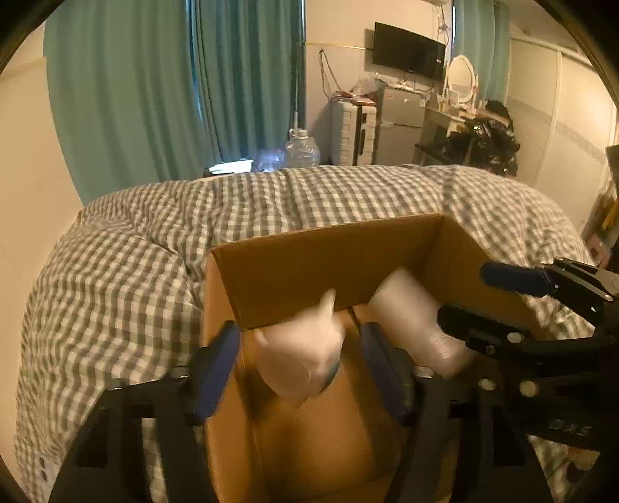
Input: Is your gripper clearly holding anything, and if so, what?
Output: Unclear; a blurry pale item is between the fingers.
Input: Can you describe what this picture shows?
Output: Black gripper fingers with blue tips reach over an open cardboard box holding blurry pale items, set on a checked bed cover in a room with teal curtains and a wall-mounted screen.
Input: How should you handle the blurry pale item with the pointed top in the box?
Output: Grip it gently and lift slowly.
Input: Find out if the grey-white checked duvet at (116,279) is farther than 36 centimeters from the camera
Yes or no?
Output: no
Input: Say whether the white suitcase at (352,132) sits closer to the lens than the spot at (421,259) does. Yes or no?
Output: no
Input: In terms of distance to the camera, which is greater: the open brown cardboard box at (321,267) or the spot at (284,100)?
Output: the spot at (284,100)
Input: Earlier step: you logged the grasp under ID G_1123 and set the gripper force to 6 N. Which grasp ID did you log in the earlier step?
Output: G_1123
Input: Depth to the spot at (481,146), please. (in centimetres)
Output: around 93.3 centimeters
